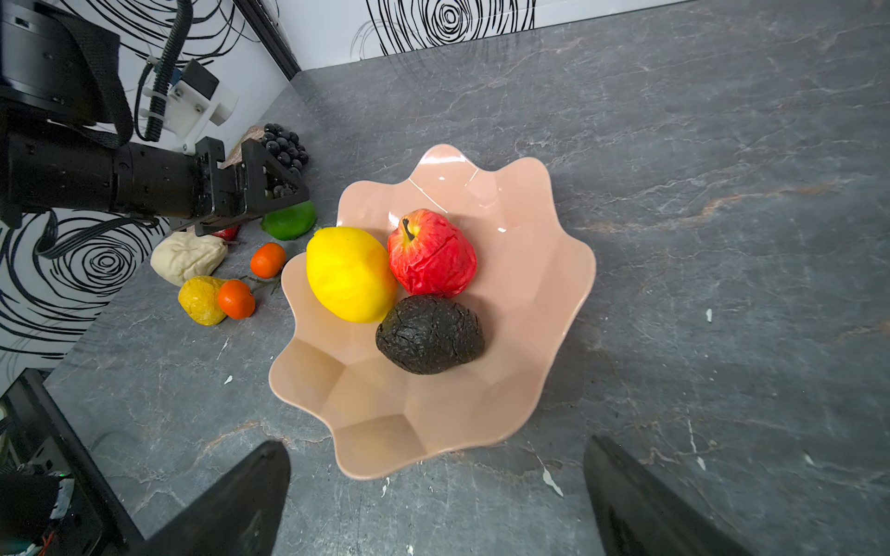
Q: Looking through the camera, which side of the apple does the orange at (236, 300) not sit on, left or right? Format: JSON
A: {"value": "right"}
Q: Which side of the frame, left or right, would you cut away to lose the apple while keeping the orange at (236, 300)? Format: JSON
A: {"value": "right"}
